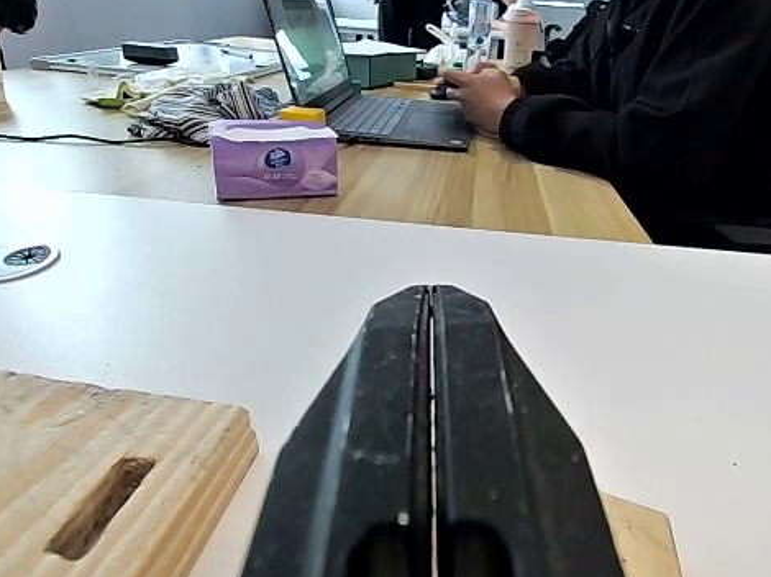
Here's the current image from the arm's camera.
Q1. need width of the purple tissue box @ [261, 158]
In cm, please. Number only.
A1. 12.1

